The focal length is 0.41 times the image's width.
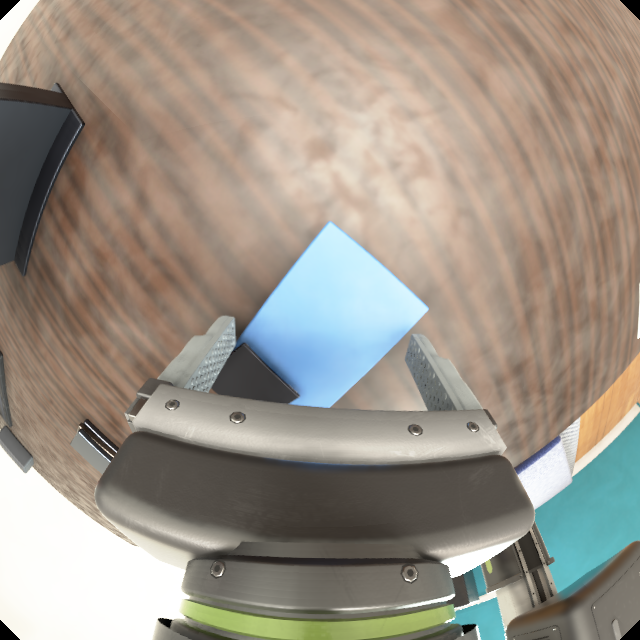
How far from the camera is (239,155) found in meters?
0.137

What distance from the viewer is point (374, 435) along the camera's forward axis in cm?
6.6

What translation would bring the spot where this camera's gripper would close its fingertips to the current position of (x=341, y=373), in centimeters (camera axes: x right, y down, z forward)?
(1.4, 2.7, 2.8)

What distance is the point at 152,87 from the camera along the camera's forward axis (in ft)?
0.360

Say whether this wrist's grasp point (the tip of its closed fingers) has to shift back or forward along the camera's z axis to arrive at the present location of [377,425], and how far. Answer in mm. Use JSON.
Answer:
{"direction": "back", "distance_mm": 94}

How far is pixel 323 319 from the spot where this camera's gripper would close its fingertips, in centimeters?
1.7

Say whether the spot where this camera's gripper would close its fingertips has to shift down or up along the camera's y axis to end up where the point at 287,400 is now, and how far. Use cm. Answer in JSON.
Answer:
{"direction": "down", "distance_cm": 5.0}

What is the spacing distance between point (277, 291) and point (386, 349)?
8.6cm

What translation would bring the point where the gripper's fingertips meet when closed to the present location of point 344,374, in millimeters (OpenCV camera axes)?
(16, 28, 28)

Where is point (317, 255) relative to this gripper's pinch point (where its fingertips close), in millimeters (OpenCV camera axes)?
(-3, -52, -5)

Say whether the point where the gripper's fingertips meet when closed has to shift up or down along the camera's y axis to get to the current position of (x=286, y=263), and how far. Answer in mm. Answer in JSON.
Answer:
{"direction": "up", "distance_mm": 48}

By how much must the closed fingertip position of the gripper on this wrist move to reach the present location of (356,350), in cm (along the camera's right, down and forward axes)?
(2.4, 0.9, 2.1)

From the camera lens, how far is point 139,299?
178 millimetres

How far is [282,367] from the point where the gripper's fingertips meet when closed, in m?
0.045

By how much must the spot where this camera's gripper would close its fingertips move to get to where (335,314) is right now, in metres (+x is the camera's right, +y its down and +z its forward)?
(0.009, -0.016, 0.010)

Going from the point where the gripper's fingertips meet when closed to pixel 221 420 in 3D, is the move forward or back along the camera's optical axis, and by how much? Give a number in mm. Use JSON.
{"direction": "back", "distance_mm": 98}

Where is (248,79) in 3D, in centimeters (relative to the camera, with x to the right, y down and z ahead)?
(-4.5, -15.3, 11.4)

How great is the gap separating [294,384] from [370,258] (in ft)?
0.351

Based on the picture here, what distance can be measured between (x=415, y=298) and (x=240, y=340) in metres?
0.124

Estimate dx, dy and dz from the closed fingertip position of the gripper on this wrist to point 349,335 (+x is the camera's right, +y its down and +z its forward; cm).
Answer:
(1.8, -0.2, 1.6)
